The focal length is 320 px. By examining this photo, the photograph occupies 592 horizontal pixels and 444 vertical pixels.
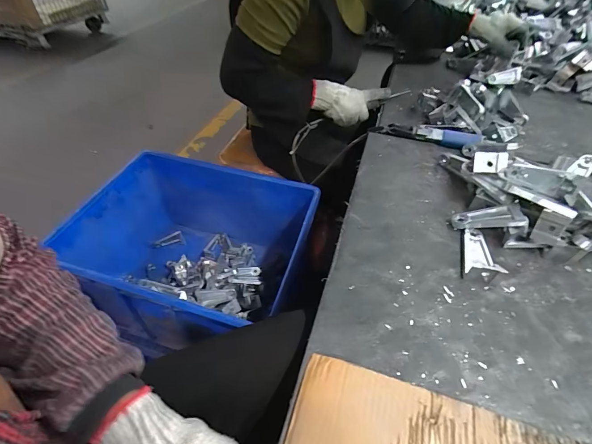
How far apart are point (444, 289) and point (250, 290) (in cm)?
53.8

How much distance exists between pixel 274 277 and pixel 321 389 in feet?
1.864

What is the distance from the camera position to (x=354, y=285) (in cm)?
42.3

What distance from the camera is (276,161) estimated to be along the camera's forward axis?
3.392ft

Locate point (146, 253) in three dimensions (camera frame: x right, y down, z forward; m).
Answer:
(-0.474, 0.100, 1.027)

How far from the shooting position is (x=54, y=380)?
0.264m

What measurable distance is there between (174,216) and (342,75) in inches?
25.95

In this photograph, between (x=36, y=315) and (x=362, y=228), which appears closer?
(x=36, y=315)

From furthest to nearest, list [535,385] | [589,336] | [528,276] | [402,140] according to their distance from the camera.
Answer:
[402,140] → [528,276] → [589,336] → [535,385]

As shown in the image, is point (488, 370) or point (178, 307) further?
point (178, 307)

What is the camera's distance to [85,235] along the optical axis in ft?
2.572

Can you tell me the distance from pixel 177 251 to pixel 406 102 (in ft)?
2.625

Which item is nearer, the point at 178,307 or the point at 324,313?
the point at 324,313

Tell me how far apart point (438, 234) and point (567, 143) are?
47.1 centimetres

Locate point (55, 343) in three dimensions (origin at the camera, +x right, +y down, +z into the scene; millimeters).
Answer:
(-213, 108, 286)

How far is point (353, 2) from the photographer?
0.808 m

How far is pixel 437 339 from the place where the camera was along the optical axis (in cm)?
37.9

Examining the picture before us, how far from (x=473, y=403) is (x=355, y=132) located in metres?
0.645

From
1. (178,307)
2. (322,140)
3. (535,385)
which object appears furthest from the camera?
(322,140)

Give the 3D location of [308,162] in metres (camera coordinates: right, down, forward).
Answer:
(0.031, -0.155, 0.842)

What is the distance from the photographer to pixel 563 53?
88.8 cm

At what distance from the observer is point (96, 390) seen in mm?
266

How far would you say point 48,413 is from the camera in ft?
0.874
